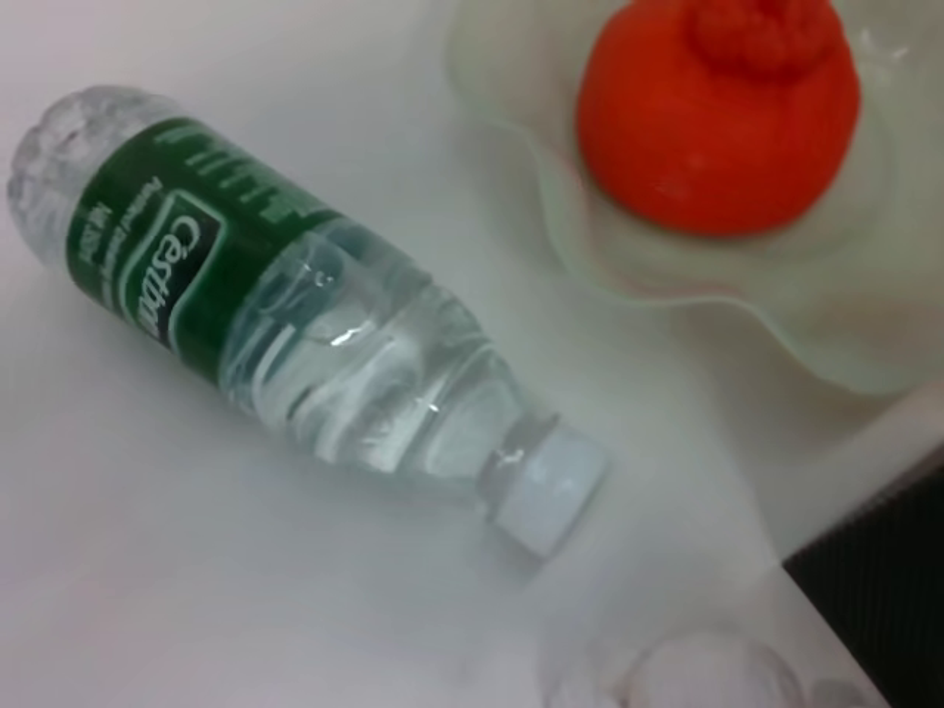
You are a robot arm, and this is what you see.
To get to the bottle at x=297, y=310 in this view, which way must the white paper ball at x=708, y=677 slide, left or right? left
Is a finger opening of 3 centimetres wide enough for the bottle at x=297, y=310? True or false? False
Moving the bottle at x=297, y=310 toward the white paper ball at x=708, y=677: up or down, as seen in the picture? down
